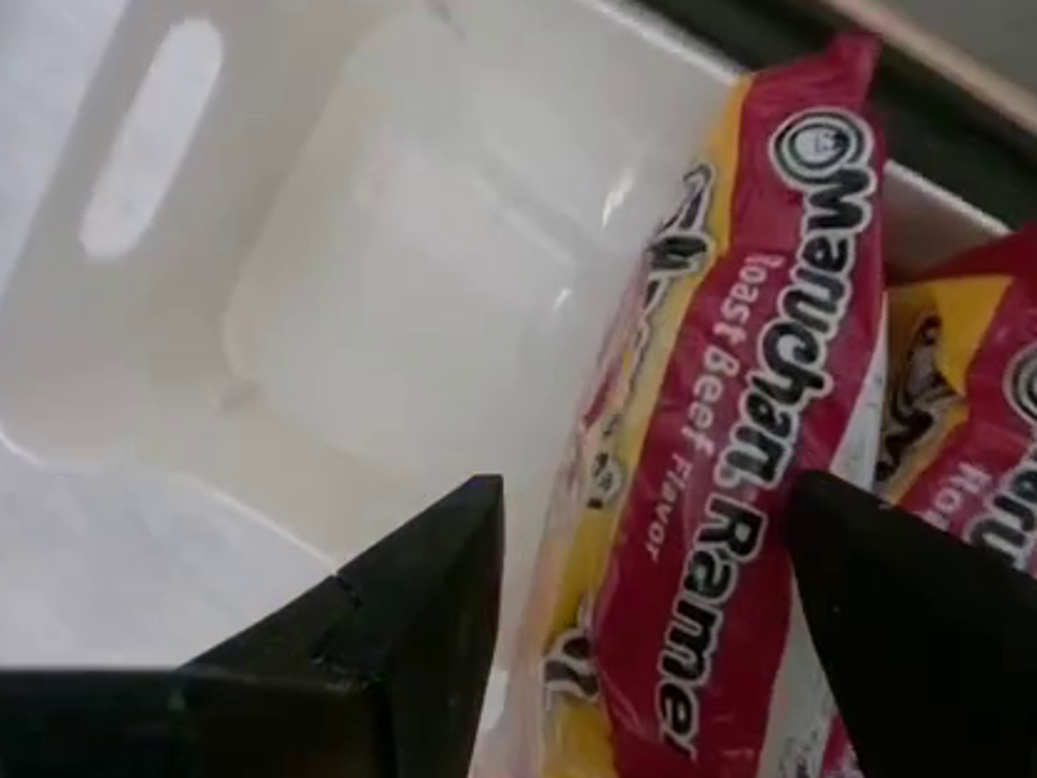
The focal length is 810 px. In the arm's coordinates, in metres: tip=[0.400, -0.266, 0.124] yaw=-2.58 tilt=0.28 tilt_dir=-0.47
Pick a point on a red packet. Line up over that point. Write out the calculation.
Red packet: at (726, 512)
Spot straight below the gripper: (644, 503)
Error right in the picture ≈ 0.012 m
Error up in the picture ≈ 0.000 m
Picture right, in the arm's axes = (cos(yaw), sin(yaw)) = (cos(-2.58), sin(-2.58)) = (-0.846, -0.533)
Picture up, in the arm's axes = (-sin(yaw), cos(yaw)) = (0.533, -0.846)
Move = error right · picture right + error up · picture up = 0.012 · (-0.846, -0.533) + 0.000 · (0.533, -0.846) = (-0.010, -0.006) m
New position = tip + move = (0.400, -0.266) + (-0.010, -0.006) = (0.390, -0.272) m
Length of the move = √((-0.010)² + (-0.006)²) = 0.012 m
Already lined up (within 0.02 m)? 0.012 < 0.02, so yes
